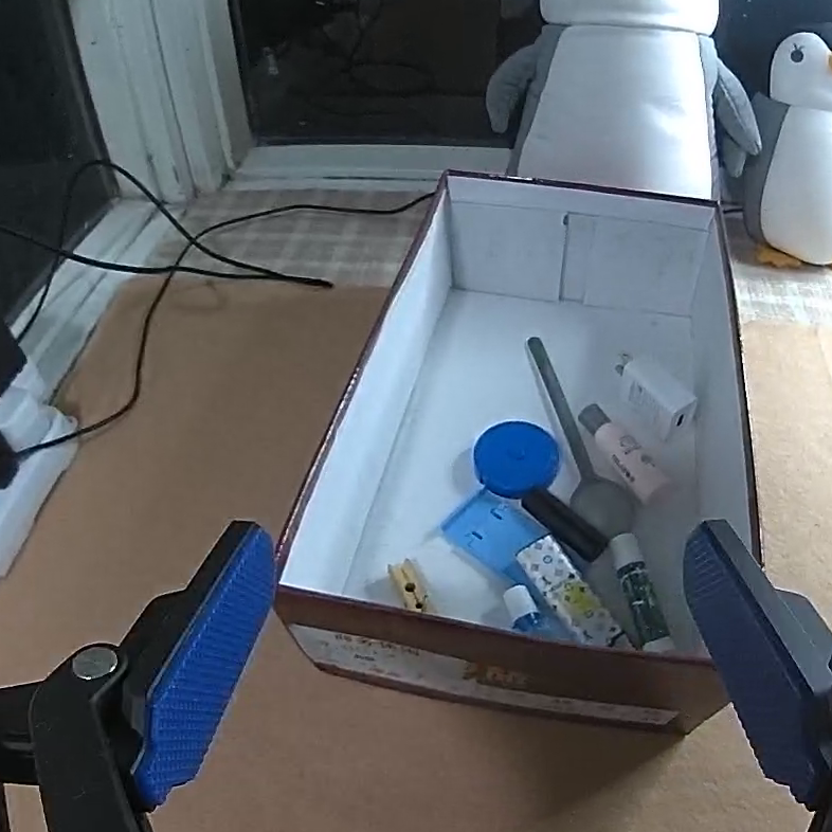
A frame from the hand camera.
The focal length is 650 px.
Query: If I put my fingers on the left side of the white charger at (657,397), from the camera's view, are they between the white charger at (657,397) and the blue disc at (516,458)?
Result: yes
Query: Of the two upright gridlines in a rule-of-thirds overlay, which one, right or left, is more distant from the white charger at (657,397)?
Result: left
